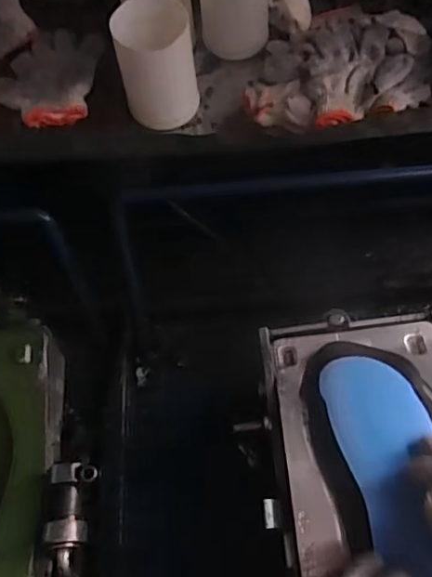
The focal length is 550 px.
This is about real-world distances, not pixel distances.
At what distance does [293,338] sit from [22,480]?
288mm

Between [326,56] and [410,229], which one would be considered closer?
[326,56]

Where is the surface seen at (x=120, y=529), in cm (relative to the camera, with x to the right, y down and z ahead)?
(-10.8, 27.3, 63.0)

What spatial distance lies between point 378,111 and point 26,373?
0.49 m

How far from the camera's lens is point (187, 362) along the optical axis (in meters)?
0.73

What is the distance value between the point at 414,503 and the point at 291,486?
10.7cm

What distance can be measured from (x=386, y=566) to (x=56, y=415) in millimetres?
338

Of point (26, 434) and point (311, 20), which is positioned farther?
point (311, 20)

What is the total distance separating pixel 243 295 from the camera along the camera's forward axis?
762 millimetres

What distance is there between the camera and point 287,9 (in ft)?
2.35

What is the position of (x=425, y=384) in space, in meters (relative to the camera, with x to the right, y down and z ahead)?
(0.193, 0.088, 0.501)

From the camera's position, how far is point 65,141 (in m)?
0.69

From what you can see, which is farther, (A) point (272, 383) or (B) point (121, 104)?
(B) point (121, 104)

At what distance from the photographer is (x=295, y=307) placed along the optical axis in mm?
774

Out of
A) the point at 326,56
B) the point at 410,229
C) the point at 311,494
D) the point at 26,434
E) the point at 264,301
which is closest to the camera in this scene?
the point at 311,494

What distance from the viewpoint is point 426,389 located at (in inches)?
19.62

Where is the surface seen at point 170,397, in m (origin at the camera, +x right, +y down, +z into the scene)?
(-0.059, 0.141, 0.719)

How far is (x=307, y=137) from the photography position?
65.3cm

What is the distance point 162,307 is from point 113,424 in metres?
0.16

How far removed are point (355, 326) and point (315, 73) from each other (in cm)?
31.6

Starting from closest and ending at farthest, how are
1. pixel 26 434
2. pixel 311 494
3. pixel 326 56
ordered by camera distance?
pixel 311 494
pixel 26 434
pixel 326 56

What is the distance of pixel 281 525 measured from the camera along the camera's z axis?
0.46 meters

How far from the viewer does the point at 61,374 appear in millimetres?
590
